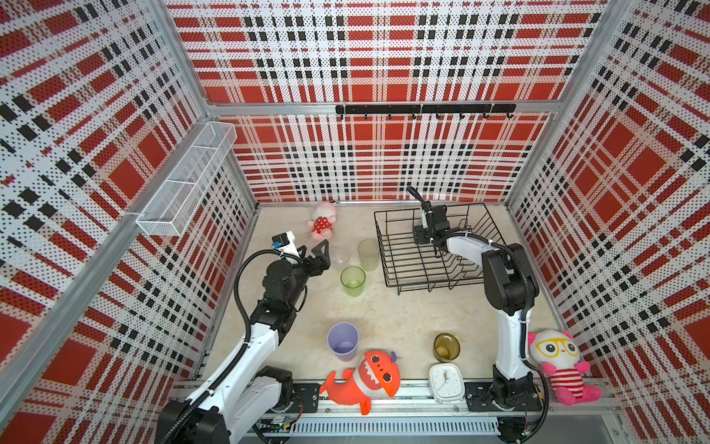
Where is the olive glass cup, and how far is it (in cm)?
(446, 348), 83.4 cm
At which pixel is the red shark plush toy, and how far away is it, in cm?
(379, 372), 71.0 cm
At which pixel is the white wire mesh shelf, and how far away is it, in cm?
(170, 210), 70.3 cm
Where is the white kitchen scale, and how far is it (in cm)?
(447, 380), 75.1 cm
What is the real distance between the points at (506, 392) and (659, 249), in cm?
48.6
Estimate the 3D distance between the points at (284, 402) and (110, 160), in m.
0.686
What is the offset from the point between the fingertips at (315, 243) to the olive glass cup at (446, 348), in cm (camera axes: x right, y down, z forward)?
39.5, 32.6, 4.2
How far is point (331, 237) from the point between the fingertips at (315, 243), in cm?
29.2
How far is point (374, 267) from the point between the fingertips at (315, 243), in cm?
29.8
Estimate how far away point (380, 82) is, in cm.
86.9
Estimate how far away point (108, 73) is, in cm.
59.2
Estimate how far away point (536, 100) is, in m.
0.911
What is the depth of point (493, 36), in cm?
77.2
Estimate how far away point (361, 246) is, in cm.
95.4
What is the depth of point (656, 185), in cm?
63.3
